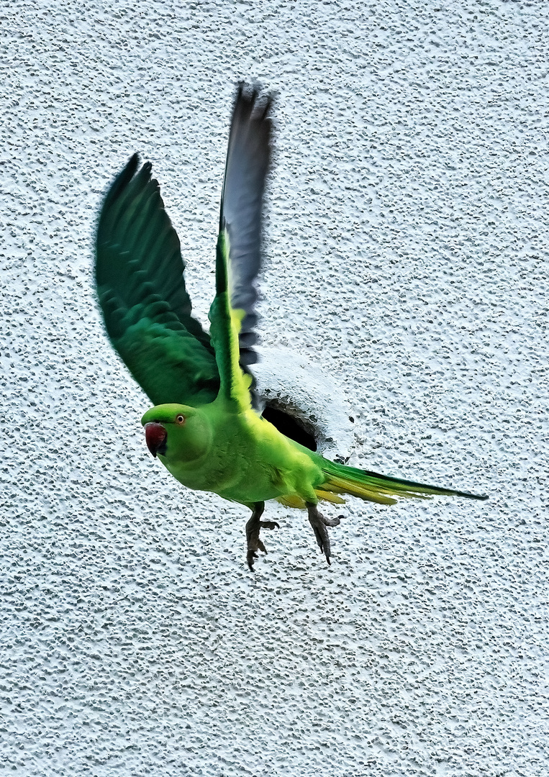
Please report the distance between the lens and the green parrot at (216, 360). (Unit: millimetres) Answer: 792
